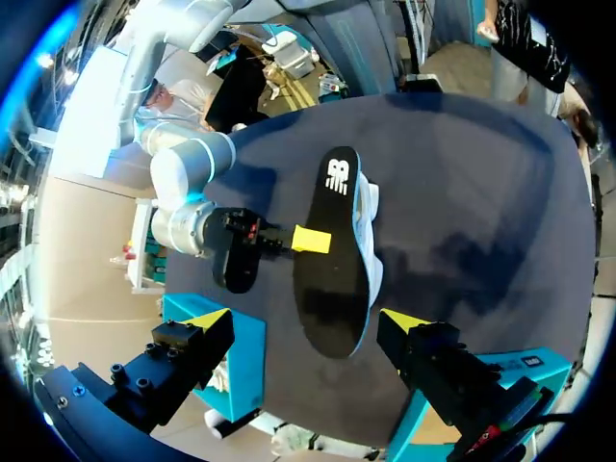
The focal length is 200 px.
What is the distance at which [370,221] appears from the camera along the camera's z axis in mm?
345

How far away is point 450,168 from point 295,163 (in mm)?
399

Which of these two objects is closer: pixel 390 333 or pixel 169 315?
pixel 390 333

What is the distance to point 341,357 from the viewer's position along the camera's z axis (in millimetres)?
185

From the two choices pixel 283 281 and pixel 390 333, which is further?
pixel 283 281

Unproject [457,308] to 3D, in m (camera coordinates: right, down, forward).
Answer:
(0.303, 0.146, 0.306)

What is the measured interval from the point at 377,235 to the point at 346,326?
0.262 meters

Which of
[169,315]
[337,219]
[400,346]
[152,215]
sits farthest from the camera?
[152,215]

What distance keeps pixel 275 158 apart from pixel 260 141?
11.4cm

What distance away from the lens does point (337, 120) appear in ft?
1.614

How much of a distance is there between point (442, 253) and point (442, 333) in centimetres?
34.8

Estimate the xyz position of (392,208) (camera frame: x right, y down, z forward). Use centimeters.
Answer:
(18.1, -5.8, 40.2)

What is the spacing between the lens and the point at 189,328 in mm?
71

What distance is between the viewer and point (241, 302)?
55.7 cm

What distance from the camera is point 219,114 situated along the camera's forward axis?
31.59 inches

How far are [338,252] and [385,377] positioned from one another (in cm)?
35.3

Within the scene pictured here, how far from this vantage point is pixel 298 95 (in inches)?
63.98

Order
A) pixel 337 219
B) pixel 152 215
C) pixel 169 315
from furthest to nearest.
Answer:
pixel 152 215
pixel 169 315
pixel 337 219

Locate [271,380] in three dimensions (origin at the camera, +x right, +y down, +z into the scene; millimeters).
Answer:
(-99, 416, 470)

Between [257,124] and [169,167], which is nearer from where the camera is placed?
[169,167]

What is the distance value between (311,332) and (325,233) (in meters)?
0.112

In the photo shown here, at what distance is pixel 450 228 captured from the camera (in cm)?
33.7

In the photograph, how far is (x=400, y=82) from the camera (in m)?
0.740
